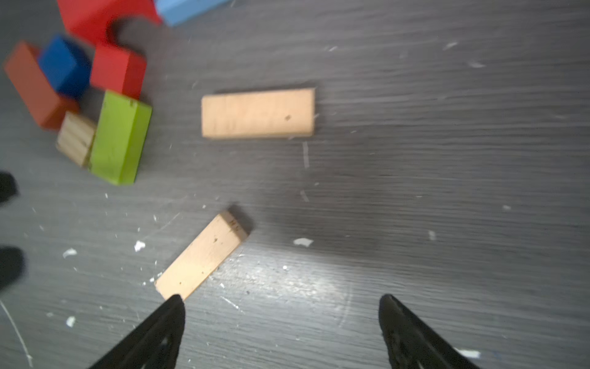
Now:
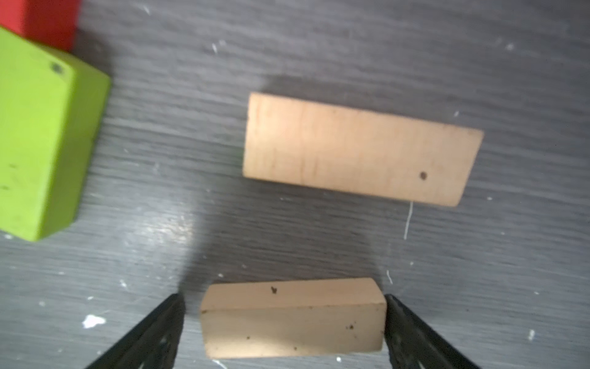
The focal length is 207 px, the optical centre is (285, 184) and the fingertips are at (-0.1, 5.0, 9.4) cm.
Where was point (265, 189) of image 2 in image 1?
[222, 149]
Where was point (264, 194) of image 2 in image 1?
[222, 152]
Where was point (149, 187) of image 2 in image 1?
[167, 157]
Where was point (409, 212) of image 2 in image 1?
[304, 149]
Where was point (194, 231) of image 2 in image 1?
[189, 179]
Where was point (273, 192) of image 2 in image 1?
[226, 150]
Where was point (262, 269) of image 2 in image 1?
[226, 199]
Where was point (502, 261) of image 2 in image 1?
[379, 174]
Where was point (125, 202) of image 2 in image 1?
[156, 167]
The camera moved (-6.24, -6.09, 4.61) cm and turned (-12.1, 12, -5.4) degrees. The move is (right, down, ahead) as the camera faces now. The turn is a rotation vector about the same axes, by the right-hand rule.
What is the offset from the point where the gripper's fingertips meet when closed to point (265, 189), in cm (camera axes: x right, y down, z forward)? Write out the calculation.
Match in image 1: (222, 149)
Lens distortion: small
With the camera's turn undone = (222, 149) rotated by (12.1, -12, 5.4) degrees = (171, 86)
Disparity in y = 86 - 189 = -103 px
Pixels from centre = 86 - 184 = -98 px
Depth = (focal length * move down - pixels from centre * move ahead) / disparity = (207 * (-6.09) - (-98) * 4.61) / (-103) = (-1260.63 - (-451.78)) / (-103) = -808.85 / (-103) = 7.9 cm
Right of the camera = (x - centre x) * depth / focal length = (265 - 285) * 7.9 / 207 = -0.8 cm
Down from the camera = (y - centre y) * depth / focal length = (189 - 184) * 7.9 / 207 = 0.2 cm
From the fingertips = (right, down, depth) - fingertips = (-0.8, 0.2, 7.9) - (-0.1, 5.0, 9.4) = (-0.7, -4.8, -1.5) cm
Is that point where the fingertips would close? no
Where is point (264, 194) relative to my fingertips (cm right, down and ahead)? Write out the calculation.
Match in image 1: (222, 152)
Lens distortion: small
With the camera's turn undone = (222, 152) rotated by (12.1, -12, 5.4) degrees = (171, 90)
Disparity in y = 90 - 194 = -104 px
Pixels from centre = 90 - 184 = -94 px
Depth = (focal length * move down - pixels from centre * move ahead) / disparity = (207 * (-6.09) - (-94) * 4.61) / (-104) = (-1260.63 - (-433.34)) / (-104) = -827.29 / (-104) = 8.0 cm
Right of the camera = (x - centre x) * depth / focal length = (264 - 285) * 8.0 / 207 = -0.8 cm
Down from the camera = (y - centre y) * depth / focal length = (194 - 184) * 8.0 / 207 = 0.4 cm
From the fingertips = (right, down, depth) - fingertips = (-0.8, 0.4, 8.0) - (-0.1, 5.0, 9.4) = (-0.7, -4.6, -1.4) cm
Is that point where the fingertips would close? no
